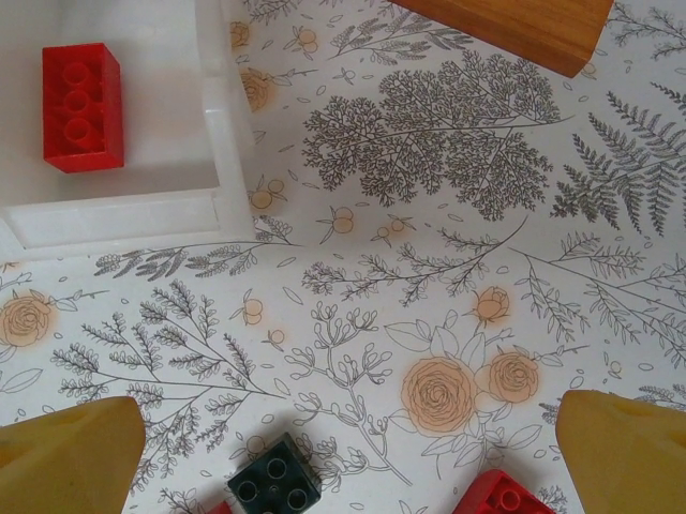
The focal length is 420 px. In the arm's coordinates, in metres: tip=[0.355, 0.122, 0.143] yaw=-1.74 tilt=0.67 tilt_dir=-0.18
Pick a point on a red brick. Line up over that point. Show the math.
Red brick: at (504, 495)
Going straight down, the gripper lands at: (346, 381)
Error right in the image: about 0.073 m
Error up in the image: about -0.051 m
Image right, in the arm's axes = (cos(yaw), sin(yaw)) = (cos(-1.74), sin(-1.74)) = (-0.168, -0.986)
Image up, in the arm's axes = (-sin(yaw), cos(yaw)) = (0.986, -0.168)
Move = error right * image right + error up * image up = 0.073 * (-0.168, -0.986) + (-0.051) * (0.986, -0.168) = (-0.063, -0.063) m
Goal = tip + move = (0.355, 0.122) + (-0.063, -0.063) = (0.292, 0.059) m
Length of the move = sqrt((-0.063)^2 + (-0.063)^2) = 0.089 m
Lined up already (within 0.02 m)? 0.089 >= 0.02, so no
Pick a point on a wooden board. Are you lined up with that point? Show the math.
Wooden board: at (504, 27)
Going straight down, the gripper lands at: (346, 381)
Error right in the image: about 0.096 m
Error up in the image: about 0.200 m
Image right, in the arm's axes = (cos(yaw), sin(yaw)) = (cos(-1.74), sin(-1.74)) = (-0.168, -0.986)
Image up, in the arm's axes = (-sin(yaw), cos(yaw)) = (0.986, -0.168)
Move = error right * image right + error up * image up = 0.096 * (-0.168, -0.986) + 0.200 * (0.986, -0.168) = (0.181, -0.128) m
Goal = tip + move = (0.355, 0.122) + (0.181, -0.128) = (0.536, -0.006) m
Length of the move = sqrt(0.181^2 + (-0.128)^2) = 0.222 m
Lined up (within 0.02 m)? 0.222 >= 0.02, so no
